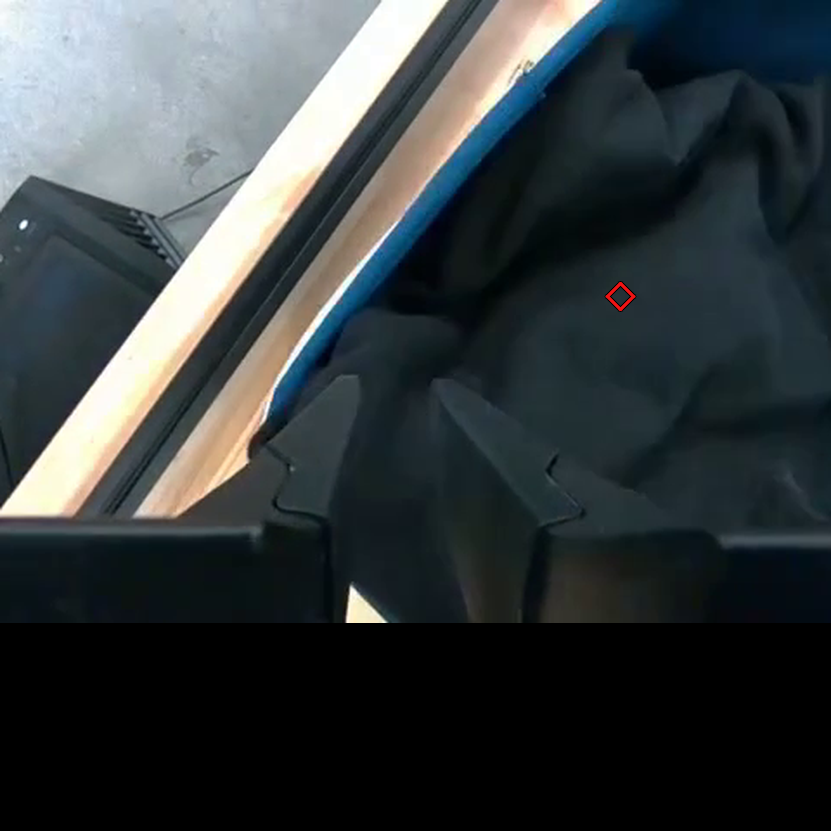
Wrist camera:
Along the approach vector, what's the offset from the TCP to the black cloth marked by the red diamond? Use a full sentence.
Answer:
The along-axis distance from the fingertips to the black cloth marked by the red diamond works out to 60 mm.
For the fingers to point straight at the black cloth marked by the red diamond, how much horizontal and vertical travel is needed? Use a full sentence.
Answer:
In the wrist camera view, aligning the jaws with the black cloth marked by the red diamond takes a move of 70 mm right and 5 mm up.
